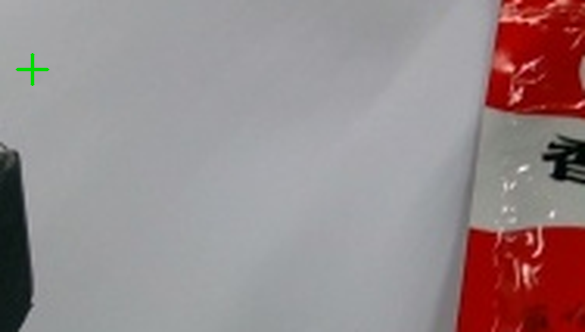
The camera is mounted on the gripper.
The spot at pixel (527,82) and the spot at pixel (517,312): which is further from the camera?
Looks like the spot at pixel (527,82).

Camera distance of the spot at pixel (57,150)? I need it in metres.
0.285 metres.

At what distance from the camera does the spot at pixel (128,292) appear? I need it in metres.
The depth is 0.242 metres.

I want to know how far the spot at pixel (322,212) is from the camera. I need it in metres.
That's 0.254 metres.

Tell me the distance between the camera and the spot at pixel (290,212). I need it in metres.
Somewhere near 0.255 metres.

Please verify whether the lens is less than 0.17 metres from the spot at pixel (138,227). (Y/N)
N

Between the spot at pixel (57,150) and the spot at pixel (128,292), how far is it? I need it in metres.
I get 0.080 metres.

